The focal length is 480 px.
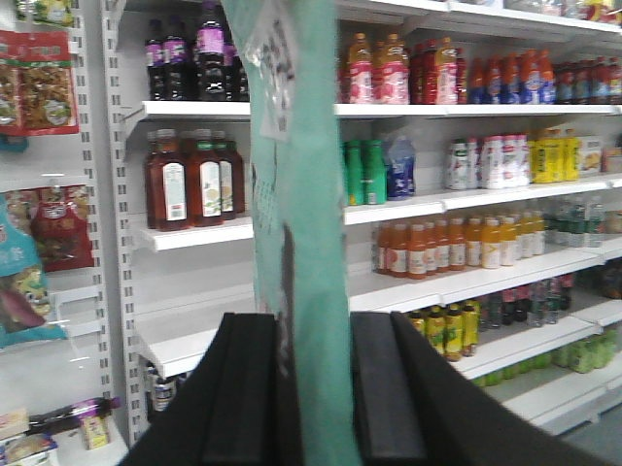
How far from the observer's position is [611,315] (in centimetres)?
203.9

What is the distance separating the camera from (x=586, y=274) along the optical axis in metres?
2.333

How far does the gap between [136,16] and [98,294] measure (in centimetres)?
73.8

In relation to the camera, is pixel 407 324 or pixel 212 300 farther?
pixel 212 300

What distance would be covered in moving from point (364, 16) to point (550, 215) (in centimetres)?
128.6

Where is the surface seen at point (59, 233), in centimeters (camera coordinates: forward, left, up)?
(118.8, 60.9, -3.1)

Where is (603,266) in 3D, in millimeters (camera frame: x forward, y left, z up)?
(2259, -1372, -213)

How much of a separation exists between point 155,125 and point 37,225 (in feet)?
1.241

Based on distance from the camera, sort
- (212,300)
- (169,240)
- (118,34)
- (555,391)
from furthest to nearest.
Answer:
(555,391) → (212,300) → (118,34) → (169,240)

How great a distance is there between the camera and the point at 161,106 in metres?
1.003

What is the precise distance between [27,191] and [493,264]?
1497 millimetres

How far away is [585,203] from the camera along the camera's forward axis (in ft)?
6.588

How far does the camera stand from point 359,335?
102 mm

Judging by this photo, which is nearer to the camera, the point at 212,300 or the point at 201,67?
the point at 201,67

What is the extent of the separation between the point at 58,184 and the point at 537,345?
166.2 cm

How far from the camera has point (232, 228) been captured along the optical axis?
1.109 m

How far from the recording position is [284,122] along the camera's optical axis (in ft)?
0.316

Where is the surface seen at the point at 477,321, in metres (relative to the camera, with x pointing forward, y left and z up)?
(1.702, -0.594, -0.357)

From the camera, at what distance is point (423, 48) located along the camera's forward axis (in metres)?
1.496

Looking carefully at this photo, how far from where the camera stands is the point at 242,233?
1116mm

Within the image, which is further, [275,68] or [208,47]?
[208,47]

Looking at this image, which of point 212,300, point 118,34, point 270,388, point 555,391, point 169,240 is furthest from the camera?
point 555,391

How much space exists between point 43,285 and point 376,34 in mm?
1137
